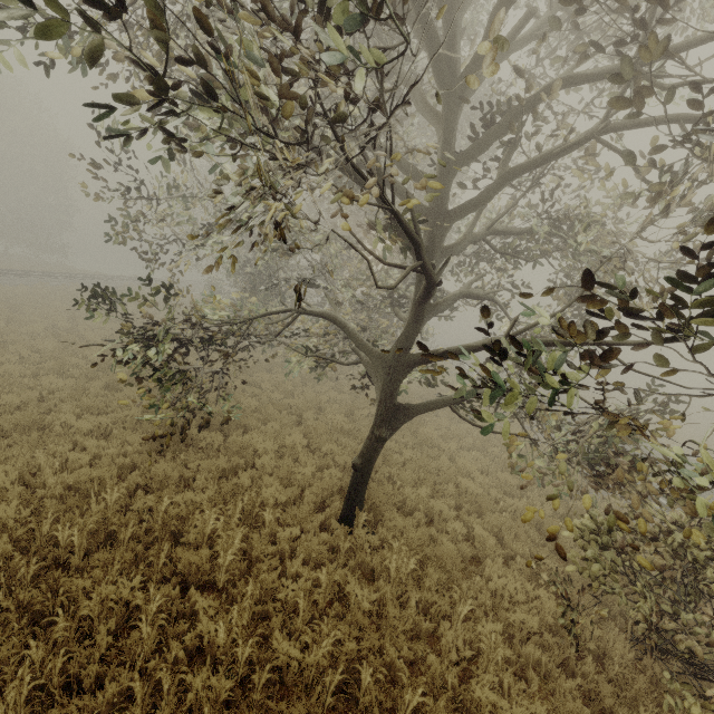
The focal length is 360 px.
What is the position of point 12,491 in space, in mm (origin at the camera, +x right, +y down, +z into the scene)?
(-5325, 2080, 5523)

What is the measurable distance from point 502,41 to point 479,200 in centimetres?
473

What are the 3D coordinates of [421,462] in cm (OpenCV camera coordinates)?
(181, 298, 1009)

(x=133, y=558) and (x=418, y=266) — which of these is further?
(x=133, y=558)

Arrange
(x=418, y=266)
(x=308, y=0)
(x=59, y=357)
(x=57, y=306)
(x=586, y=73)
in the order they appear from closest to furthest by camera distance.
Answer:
(x=308, y=0), (x=418, y=266), (x=586, y=73), (x=59, y=357), (x=57, y=306)

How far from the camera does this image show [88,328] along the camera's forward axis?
16.4 meters

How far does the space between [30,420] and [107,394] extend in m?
2.80

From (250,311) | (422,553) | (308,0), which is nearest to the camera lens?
(308,0)

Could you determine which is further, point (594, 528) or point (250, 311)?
point (250, 311)

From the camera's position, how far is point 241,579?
566 centimetres

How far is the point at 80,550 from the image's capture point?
5184mm

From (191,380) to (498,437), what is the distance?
433 inches

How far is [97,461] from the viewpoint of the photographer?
284 inches

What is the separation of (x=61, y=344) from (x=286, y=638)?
46.9 feet

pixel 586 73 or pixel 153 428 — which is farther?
pixel 153 428

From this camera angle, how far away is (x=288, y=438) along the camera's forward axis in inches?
377

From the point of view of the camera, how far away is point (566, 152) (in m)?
5.52

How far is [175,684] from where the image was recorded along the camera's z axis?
12.2 ft

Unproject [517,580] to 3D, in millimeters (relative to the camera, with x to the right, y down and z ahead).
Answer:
(2957, 4131, 6594)

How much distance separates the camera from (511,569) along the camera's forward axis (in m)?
6.60

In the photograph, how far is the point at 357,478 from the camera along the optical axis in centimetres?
688

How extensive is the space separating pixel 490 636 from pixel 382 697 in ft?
6.46

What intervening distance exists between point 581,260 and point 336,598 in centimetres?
782
